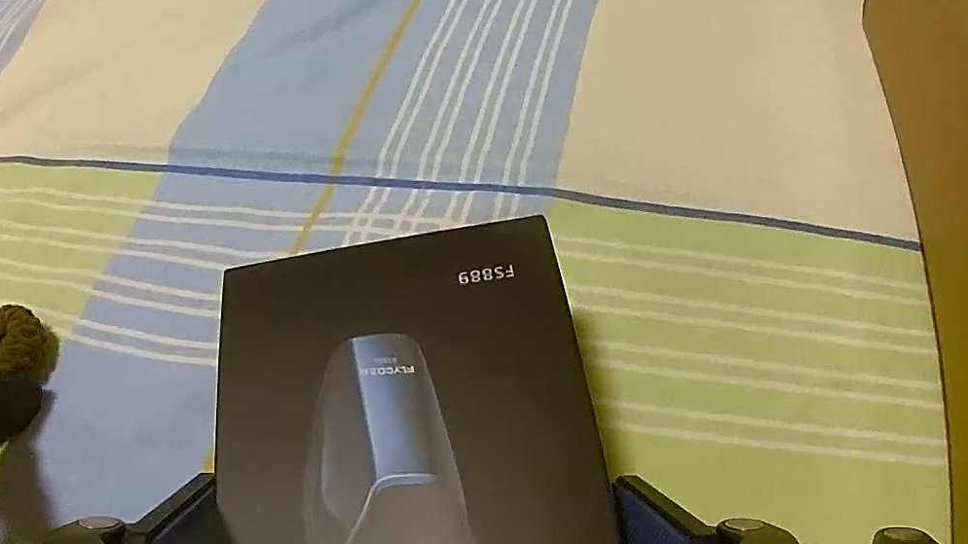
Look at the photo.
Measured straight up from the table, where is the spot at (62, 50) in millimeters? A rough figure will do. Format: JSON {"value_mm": 0}
